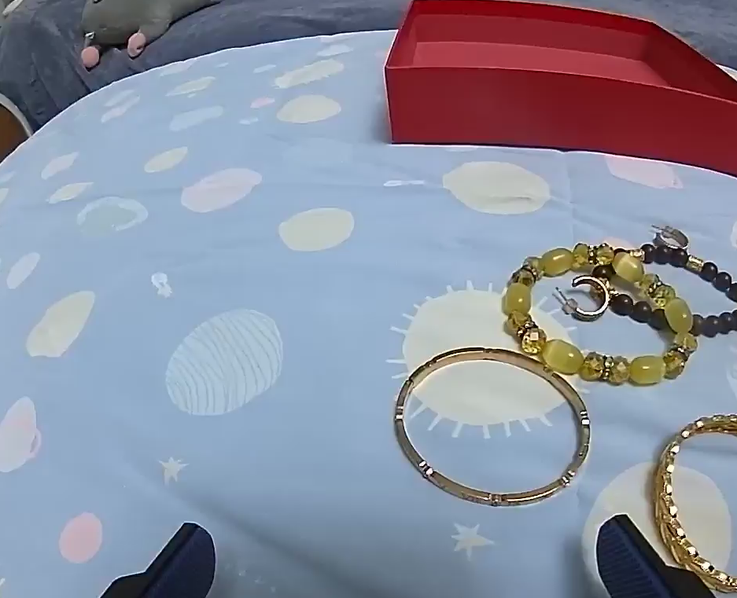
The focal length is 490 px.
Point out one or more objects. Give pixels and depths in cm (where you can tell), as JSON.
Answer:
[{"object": "open gold cuff", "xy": [673, 525], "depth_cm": 10.6}, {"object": "empty red box", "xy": [567, 108], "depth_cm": 24.2}, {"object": "grey plush", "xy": [150, 2], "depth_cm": 91.7}, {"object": "thin gold bangle", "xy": [425, 470]}, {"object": "dark bead bracelet", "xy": [728, 289]}, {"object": "yellow bead bracelet", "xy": [516, 301]}]

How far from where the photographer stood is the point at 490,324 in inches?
6.77

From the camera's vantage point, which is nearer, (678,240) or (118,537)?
(118,537)

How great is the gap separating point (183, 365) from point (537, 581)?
144 mm

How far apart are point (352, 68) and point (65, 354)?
331 millimetres

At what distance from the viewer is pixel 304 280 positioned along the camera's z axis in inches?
7.88

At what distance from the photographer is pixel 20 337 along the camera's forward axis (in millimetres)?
207

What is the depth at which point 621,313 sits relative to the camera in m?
0.17

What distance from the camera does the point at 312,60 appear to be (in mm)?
435

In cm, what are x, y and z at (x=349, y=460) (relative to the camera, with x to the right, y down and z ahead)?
(-0.6, 4.8, 14.0)

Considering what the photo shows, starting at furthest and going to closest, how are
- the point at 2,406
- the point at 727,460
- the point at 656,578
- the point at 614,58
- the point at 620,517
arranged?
1. the point at 614,58
2. the point at 2,406
3. the point at 727,460
4. the point at 620,517
5. the point at 656,578

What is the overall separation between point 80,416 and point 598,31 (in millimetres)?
516

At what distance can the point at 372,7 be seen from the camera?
0.85 metres

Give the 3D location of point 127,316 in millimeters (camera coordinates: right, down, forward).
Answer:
(-110, 4, 202)

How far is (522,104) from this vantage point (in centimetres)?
24.6

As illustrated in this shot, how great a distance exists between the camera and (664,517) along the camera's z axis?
10.9 centimetres

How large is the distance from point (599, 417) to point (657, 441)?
0.02m

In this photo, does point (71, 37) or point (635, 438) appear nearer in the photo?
point (635, 438)
